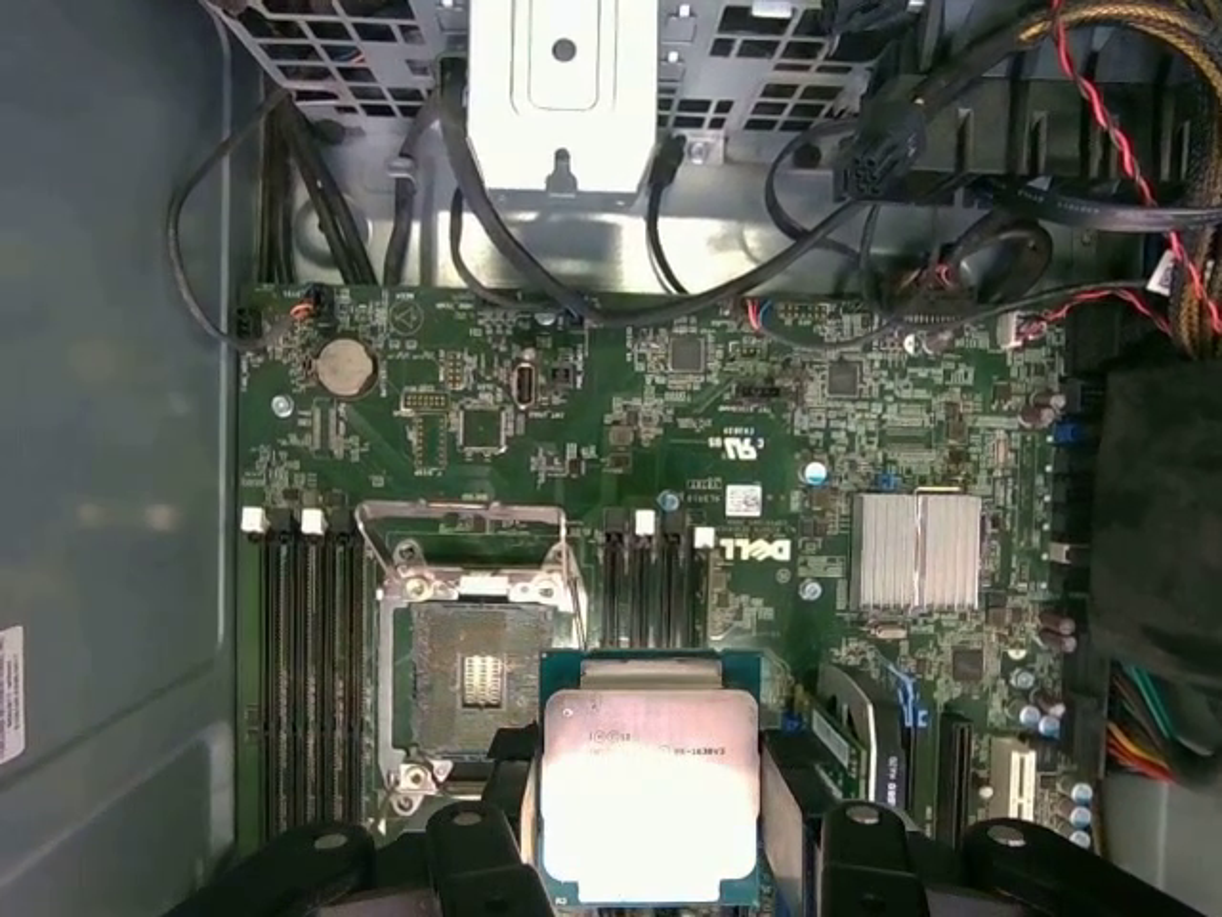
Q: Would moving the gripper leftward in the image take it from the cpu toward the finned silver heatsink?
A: no
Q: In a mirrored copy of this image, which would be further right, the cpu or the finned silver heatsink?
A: the cpu
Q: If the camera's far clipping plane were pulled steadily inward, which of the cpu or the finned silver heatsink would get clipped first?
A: the finned silver heatsink
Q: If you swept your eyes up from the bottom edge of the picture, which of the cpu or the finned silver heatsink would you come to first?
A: the cpu
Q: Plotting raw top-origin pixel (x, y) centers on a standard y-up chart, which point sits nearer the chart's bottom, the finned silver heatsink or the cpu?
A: the finned silver heatsink
